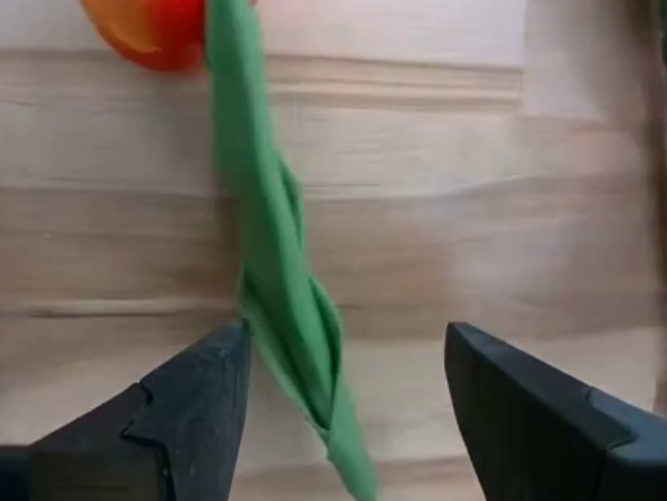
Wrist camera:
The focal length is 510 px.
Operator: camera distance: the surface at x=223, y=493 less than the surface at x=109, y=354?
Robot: Yes.
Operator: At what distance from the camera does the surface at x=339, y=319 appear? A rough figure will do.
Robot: The depth is 12 cm.
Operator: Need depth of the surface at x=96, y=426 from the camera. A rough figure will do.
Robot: Approximately 6 cm.
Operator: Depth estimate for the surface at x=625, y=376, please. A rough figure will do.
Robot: Looks like 14 cm.
